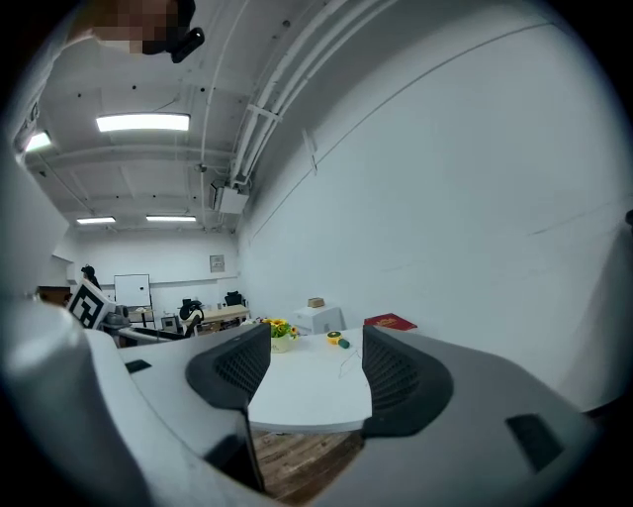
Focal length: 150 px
More than 1.2 m between the camera and point x=294, y=180? Answer in JSON. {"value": true}
Is it more than 4 m from the camera to point x=195, y=136? Answer in JSON. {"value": false}
Checking: how far is point x=210, y=236 from point x=222, y=153 in metres? Round it. Answer in JSON. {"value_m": 3.3}
How far would I have to move to get from point x=273, y=152 to point x=195, y=136 in a straight line in metres? Round it. Answer in JSON. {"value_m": 1.5}
Is it the case that point x=298, y=316 is closer to the camera than point x=279, y=128? Answer in JSON. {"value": true}
Out of point x=273, y=152 and point x=210, y=236, which one is the farther away? Answer in JSON. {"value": "point x=210, y=236"}
